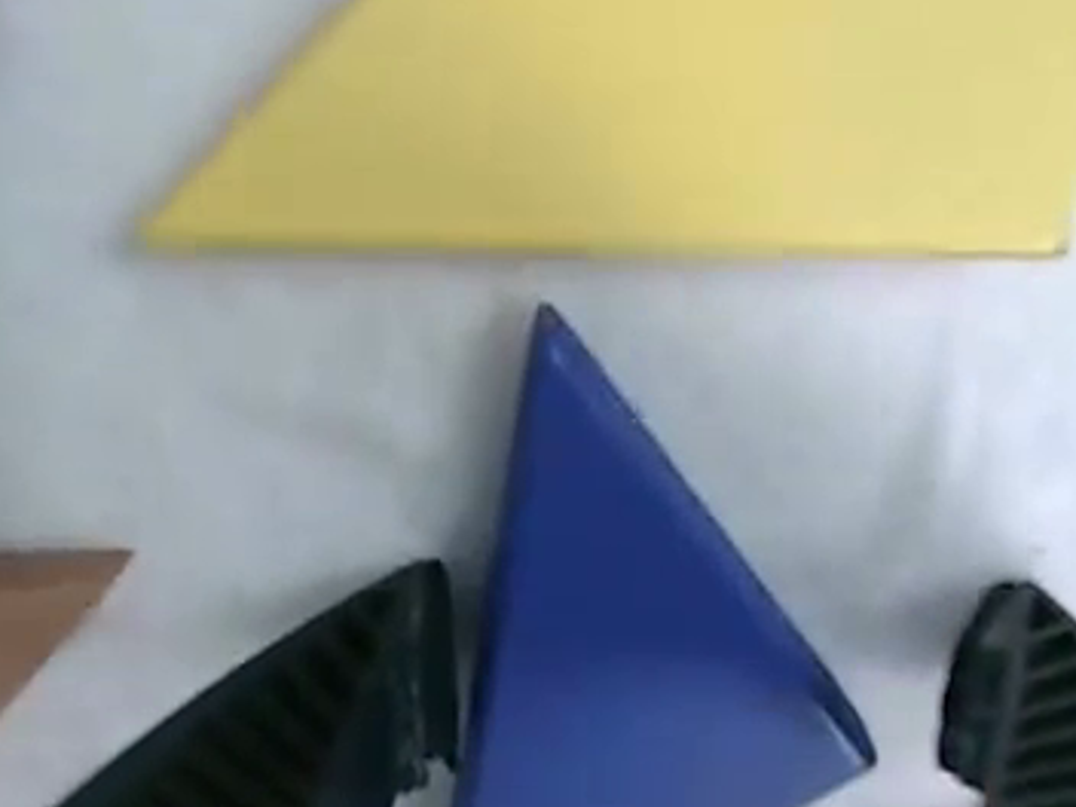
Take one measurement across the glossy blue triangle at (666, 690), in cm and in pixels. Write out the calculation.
Actual size ≈ 3.4 cm
Edges: (480, 661), (860, 722)
Apparent size = √((860 − 480)² + (722 − 661)²) = 385 px
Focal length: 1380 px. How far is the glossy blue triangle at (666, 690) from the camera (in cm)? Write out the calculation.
Depth = focal length × actual size ÷ apparent size = 1380 × 3.4 ÷ 385 = 12.2 cm
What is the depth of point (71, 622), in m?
0.12
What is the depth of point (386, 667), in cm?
11.2
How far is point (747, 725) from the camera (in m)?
0.12
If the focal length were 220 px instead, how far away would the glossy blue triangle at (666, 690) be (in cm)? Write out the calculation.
Depth = focal length × actual size ÷ apparent size = 220 × 3.4 ÷ 385 = 1.9 cm
